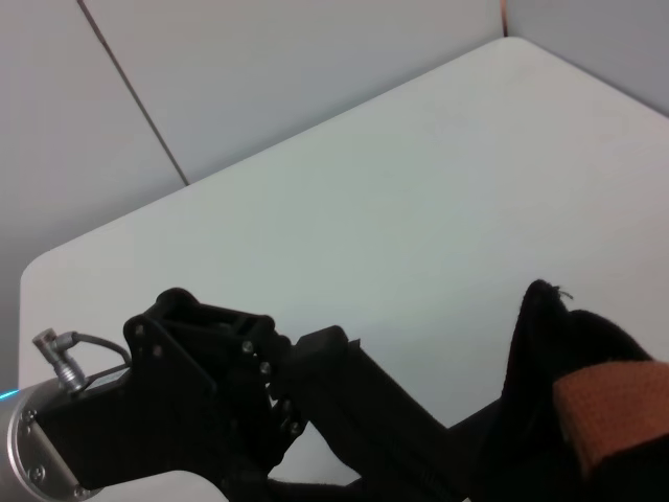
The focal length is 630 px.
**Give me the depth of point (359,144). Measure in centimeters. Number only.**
56

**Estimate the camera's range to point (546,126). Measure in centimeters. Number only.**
51

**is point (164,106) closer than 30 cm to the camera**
Nope.

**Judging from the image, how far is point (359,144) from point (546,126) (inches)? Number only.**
6

